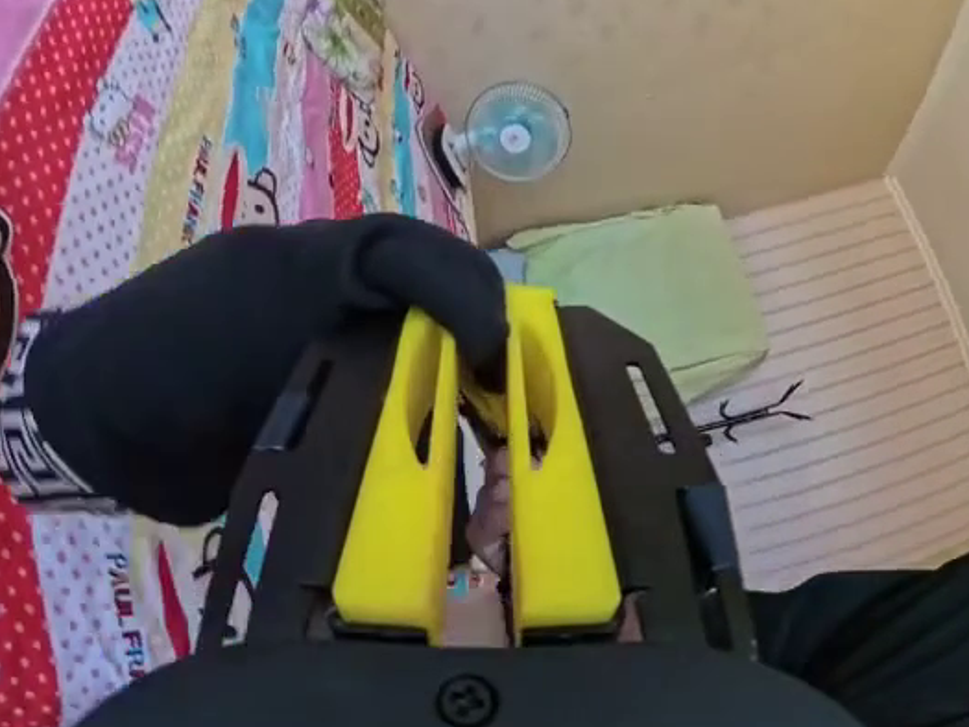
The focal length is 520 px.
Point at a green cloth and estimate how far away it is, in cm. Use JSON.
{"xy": [670, 275], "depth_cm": 253.6}
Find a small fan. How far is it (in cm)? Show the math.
Location: (512, 128)
Endpoints: (497, 84), (502, 180)
Span in the image = sqrt((502 - 497)**2 + (180 - 84)**2) = 96 px
Physical span ~ 32.4 cm
Depth = focal length * physical span / span in the image = 520 * 32.4 / 96 = 175.5 cm
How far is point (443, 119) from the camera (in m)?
1.892
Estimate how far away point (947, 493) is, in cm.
197.9
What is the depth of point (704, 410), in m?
2.495
